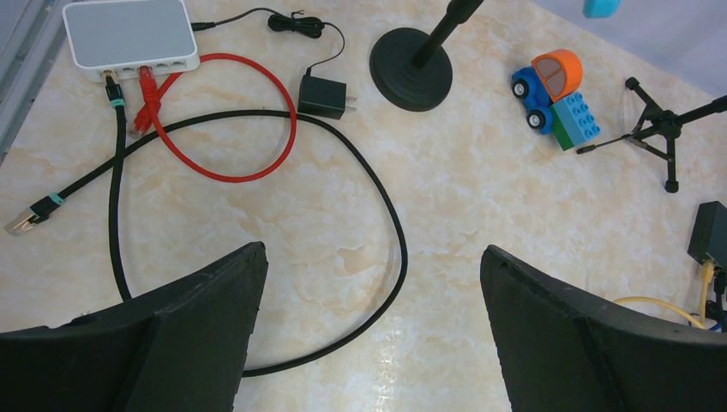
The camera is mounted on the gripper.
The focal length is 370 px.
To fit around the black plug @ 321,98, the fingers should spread 2.0 inches.
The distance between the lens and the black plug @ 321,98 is 15.6 inches.
